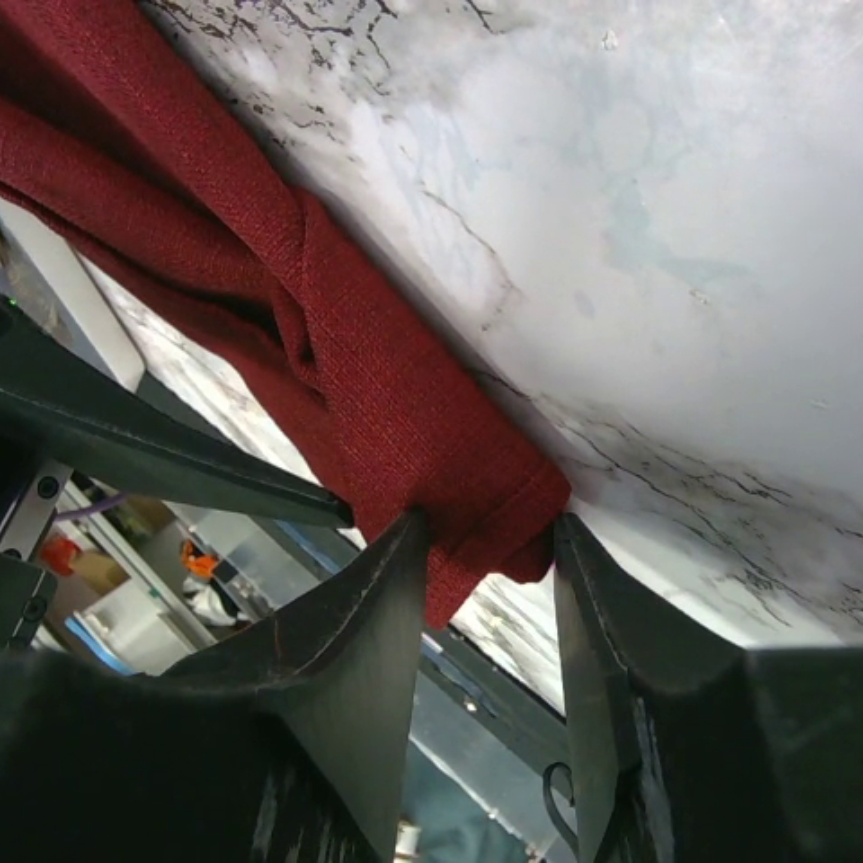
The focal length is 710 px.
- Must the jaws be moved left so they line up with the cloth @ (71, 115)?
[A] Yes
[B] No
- A
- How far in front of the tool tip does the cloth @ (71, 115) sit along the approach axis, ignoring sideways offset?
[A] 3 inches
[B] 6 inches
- A
